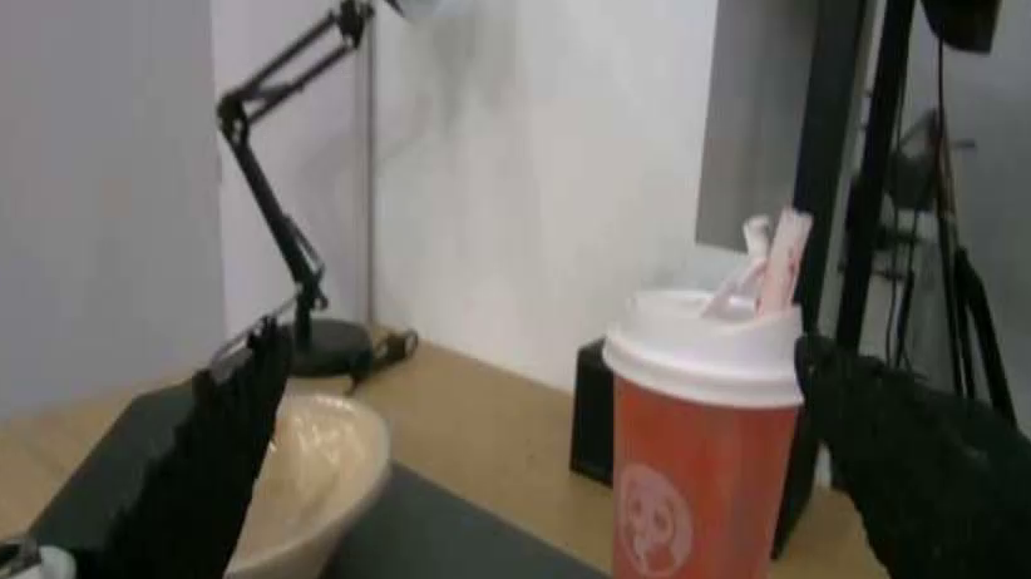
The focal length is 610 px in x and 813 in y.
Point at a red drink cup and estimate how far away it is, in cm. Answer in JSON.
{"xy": [708, 396], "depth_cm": 23.6}
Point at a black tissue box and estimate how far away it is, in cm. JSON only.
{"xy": [591, 459], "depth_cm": 59.1}
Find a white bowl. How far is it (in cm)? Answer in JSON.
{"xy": [324, 475], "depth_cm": 48.7}
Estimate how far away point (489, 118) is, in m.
0.826
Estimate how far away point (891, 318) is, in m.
1.585
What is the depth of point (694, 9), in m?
0.641
